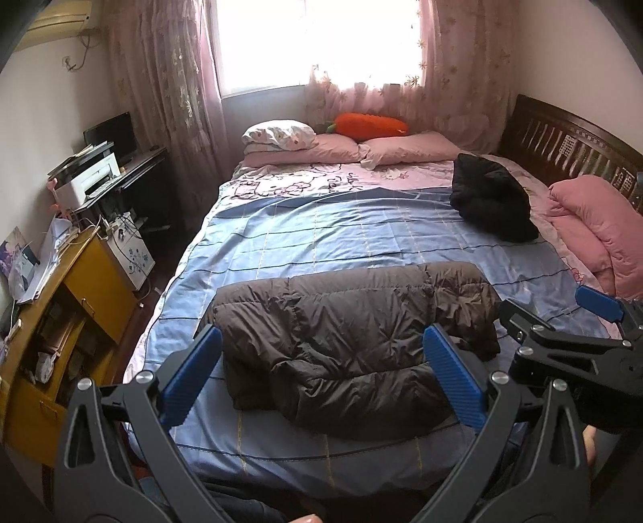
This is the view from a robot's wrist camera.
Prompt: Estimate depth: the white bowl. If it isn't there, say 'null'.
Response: null

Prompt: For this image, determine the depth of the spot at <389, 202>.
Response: 96.4cm

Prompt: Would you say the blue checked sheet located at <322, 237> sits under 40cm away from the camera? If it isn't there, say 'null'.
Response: nope

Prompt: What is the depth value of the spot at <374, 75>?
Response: 132.1cm

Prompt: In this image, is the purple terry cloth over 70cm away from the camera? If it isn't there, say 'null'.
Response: null

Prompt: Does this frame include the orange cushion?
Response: yep

